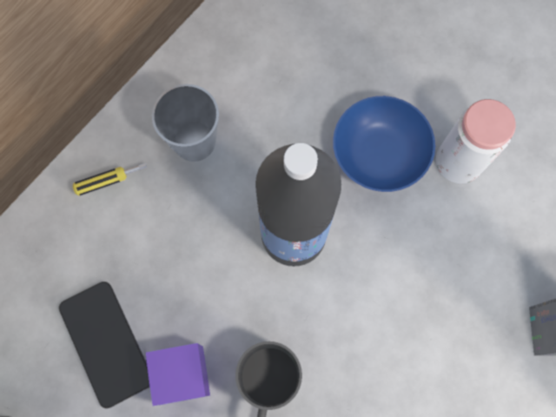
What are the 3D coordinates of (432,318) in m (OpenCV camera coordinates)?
(0.202, 0.144, 0.883)

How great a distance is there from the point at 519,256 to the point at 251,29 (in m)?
0.496

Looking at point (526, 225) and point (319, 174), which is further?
point (526, 225)

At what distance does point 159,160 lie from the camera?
0.940m

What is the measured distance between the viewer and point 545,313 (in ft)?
2.729

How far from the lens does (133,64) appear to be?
1.134 meters

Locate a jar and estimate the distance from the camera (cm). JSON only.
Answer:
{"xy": [475, 141], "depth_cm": 79.2}

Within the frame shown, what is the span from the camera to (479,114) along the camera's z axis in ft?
2.623

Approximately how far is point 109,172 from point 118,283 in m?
0.151

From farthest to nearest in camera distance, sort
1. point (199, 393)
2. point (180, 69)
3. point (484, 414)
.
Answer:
1. point (180, 69)
2. point (484, 414)
3. point (199, 393)

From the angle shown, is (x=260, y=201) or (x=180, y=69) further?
(x=180, y=69)

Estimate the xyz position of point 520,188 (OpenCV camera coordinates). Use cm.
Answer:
(33.4, -2.7, 92.8)

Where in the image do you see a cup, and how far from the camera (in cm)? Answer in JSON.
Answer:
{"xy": [187, 121], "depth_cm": 94.3}

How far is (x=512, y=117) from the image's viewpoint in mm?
798

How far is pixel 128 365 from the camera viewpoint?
2.821 feet

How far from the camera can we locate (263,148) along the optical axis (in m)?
0.944

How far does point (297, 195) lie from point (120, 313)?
35.6cm

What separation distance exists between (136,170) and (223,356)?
0.911 ft

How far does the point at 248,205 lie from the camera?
923 mm
